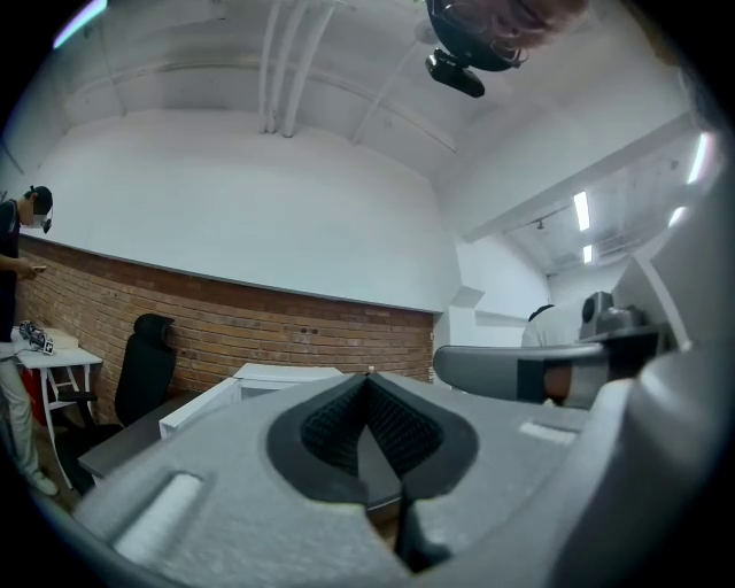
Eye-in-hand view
Question: What's the distance between pixel (x=277, y=333) and the spot @ (x=281, y=374) (metres)? Format: JSON
Answer: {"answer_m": 0.447}

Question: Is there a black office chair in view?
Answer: Yes, on the left.

Question: distance between pixel (x=445, y=294) and pixel (x=292, y=341) (metres)? Format: JSON
Answer: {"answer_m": 1.277}

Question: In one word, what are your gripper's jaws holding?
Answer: Nothing

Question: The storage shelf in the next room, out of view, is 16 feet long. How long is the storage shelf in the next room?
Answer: 16 feet

Question: Which is farther away in this picture, the spot @ (x=281, y=374) or pixel (x=292, y=341)? Format: JSON
Answer: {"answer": "pixel (x=292, y=341)"}

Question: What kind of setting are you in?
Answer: You are in an indoor workspace with white upper walls and a brick lower wall.

Question: How far away does pixel (x=445, y=294) sit from the point where this was shot (metres)? Format: JSON
Answer: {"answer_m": 1.461}

